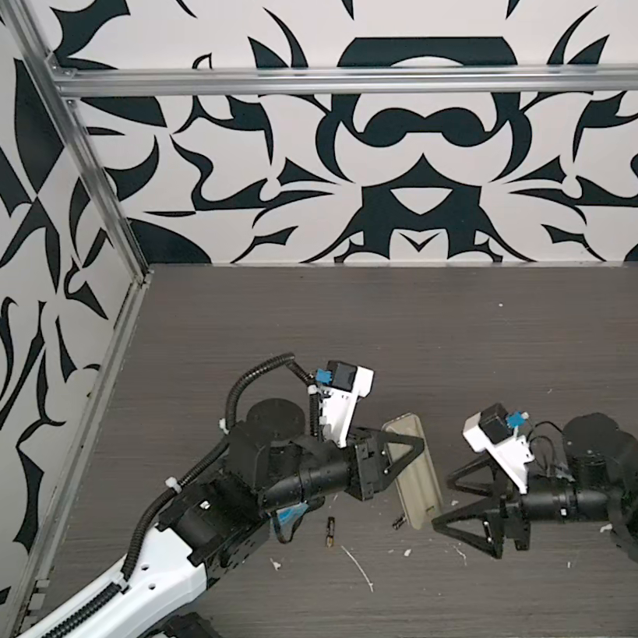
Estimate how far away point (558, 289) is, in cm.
122.9
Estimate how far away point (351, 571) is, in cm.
85.3
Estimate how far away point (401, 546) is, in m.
0.869
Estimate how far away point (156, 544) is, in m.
0.517
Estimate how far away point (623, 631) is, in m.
0.799
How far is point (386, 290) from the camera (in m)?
1.257
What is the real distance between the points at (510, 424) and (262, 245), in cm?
77.1
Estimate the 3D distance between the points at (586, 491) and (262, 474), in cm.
33.0
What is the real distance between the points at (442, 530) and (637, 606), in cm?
36.7
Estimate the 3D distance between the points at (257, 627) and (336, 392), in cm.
39.6
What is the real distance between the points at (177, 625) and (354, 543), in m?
0.281
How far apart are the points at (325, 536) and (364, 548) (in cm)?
6.1
